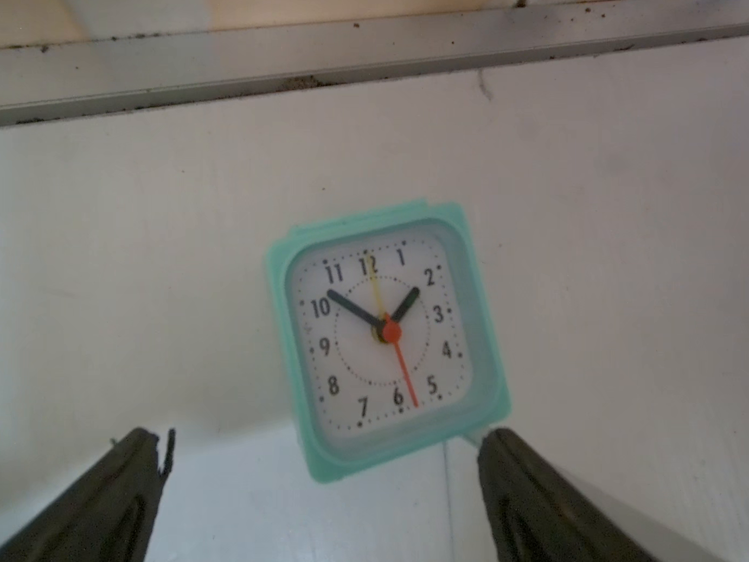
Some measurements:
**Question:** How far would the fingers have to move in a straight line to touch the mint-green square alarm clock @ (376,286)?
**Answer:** 5.2 cm

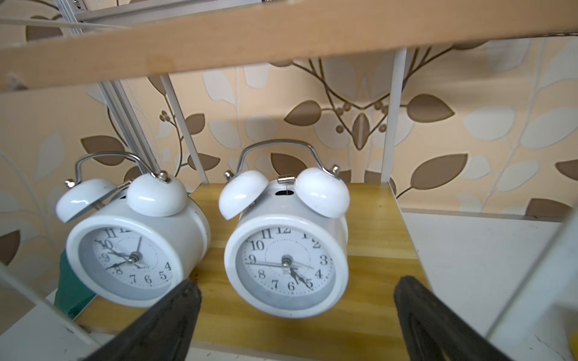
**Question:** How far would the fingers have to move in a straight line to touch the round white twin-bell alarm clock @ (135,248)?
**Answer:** 13.2 cm

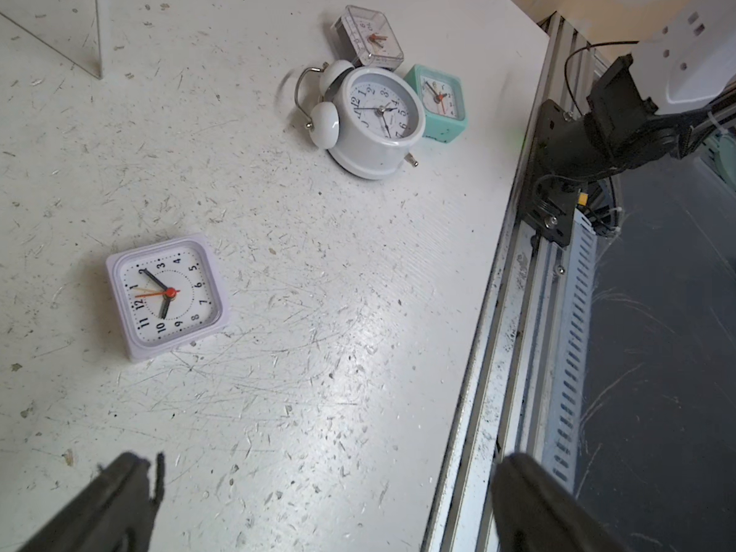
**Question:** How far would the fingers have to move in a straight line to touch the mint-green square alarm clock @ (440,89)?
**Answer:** 40.3 cm

